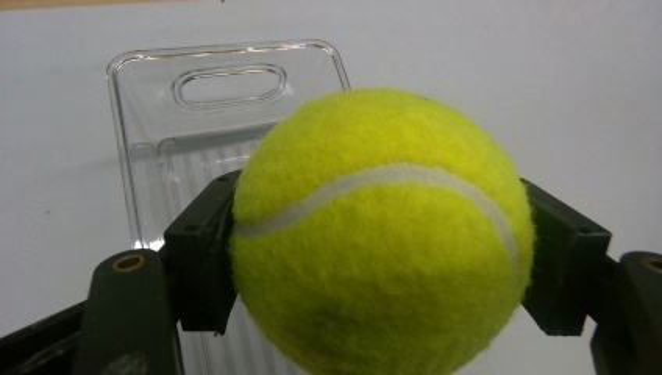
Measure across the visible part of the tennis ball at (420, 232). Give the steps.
Actual size ≈ 6.3 cm
Edges: (233, 232), (533, 232)
Size in the image = 533 - 233 = 300 px
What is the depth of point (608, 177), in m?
0.291
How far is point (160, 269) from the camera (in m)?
0.068
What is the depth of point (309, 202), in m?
0.061
